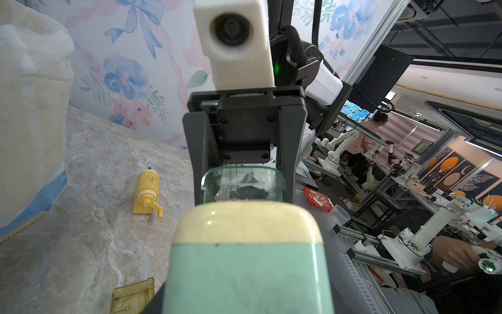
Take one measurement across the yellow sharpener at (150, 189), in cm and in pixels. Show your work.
Physical size ≈ 9.6 cm
Edges: (147, 213), (154, 171)
Size in pixels = √((154 - 147)² + (213 - 171)²) = 43 px
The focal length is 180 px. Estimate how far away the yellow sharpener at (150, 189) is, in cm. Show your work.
Distance = focal length × physical size / size in pixels = 180 × 9.6 / 43 = 40.2 cm
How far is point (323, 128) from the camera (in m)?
0.447
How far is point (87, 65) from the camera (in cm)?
58.8
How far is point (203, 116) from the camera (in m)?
0.139
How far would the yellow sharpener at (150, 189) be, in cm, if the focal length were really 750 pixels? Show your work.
Distance = focal length × physical size / size in pixels = 750 × 9.6 / 43 = 167.4 cm
